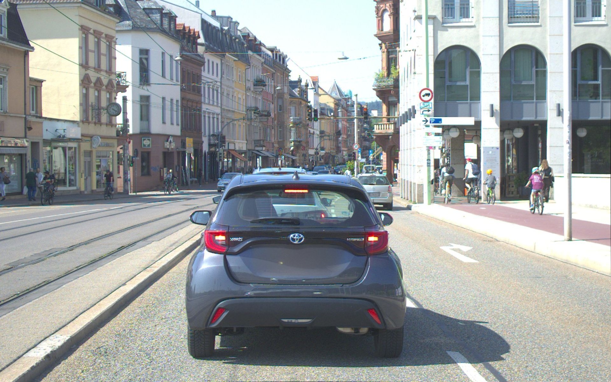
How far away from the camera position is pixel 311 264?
27.7 ft

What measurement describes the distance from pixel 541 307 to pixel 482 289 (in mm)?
1903

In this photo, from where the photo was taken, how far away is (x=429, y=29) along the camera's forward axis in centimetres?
4722

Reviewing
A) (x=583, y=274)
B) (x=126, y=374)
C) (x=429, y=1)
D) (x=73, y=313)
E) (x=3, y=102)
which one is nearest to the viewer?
(x=126, y=374)

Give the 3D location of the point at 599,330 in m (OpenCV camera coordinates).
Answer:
(2.90, 1.39, 10.66)

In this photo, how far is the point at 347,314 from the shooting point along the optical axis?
8235mm

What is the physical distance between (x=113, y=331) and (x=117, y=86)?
66.0 m

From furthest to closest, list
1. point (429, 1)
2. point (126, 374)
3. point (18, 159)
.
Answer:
point (18, 159) > point (429, 1) > point (126, 374)

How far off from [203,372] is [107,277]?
259 inches

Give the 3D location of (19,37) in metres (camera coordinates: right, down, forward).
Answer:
(-15.01, -7.87, 57.56)

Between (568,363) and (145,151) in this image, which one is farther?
(145,151)

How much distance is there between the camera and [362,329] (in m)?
8.32

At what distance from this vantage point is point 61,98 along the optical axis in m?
69.2

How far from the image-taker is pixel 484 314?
11.9 m

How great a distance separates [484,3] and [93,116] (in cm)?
3109

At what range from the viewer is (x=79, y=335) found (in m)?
9.57

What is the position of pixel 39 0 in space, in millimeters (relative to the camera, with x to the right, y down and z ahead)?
(-16692, -11749, 68938)

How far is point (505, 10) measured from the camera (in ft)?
154

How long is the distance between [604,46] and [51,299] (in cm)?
3913

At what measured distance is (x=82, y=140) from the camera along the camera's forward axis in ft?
215

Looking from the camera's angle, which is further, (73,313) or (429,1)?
(429,1)

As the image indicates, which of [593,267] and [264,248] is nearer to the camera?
[264,248]

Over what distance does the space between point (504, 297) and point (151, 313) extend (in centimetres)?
456
